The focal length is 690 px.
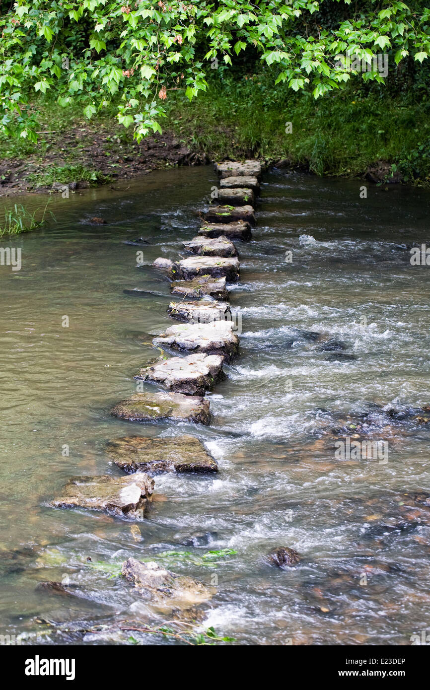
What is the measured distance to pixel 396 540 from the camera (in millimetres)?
3371

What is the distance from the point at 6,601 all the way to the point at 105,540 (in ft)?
1.98

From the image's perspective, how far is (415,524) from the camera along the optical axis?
3479mm

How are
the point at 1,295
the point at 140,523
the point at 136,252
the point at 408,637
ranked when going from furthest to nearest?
the point at 136,252, the point at 1,295, the point at 140,523, the point at 408,637

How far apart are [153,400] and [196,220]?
5.98 m

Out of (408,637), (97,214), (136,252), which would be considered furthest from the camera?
(97,214)

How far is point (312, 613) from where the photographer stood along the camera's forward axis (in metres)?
2.90

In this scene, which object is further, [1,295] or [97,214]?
[97,214]

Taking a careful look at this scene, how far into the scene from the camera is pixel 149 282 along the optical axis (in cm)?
765

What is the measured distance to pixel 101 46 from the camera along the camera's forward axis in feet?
23.2

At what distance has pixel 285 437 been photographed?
444 centimetres

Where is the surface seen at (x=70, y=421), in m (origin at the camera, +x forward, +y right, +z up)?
(4.56, -0.95, -0.50)

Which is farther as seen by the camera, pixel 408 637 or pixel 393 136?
pixel 393 136

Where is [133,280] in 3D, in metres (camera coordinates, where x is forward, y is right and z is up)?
(7.70, -0.91, 0.72)

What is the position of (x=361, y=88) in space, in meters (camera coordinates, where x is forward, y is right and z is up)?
(15.68, 3.33, 5.84)

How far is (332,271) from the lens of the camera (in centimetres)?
810

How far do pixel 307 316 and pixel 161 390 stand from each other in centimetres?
204

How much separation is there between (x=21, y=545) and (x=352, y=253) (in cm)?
647

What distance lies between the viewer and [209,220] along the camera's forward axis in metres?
10.2

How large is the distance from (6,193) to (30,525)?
979 centimetres

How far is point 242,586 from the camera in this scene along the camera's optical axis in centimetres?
307
